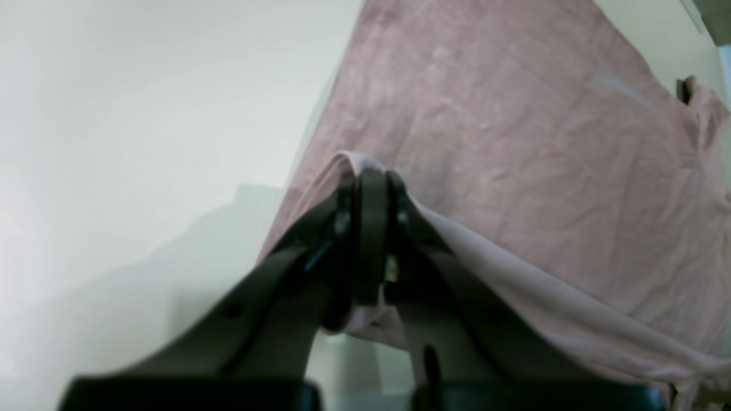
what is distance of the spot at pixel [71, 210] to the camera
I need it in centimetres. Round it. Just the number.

13

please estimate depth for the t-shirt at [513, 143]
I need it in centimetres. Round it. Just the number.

25

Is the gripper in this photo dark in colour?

Yes, the gripper is black.

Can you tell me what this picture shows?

A black gripper is pinching a fold of dusty mauve-pink cloth that lies spread out on a smooth, pale surface.

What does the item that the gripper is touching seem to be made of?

Soft fabric

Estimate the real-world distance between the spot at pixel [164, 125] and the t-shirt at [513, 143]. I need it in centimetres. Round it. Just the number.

23

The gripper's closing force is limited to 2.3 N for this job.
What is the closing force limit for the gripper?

The closing force limit is 2.3 N.

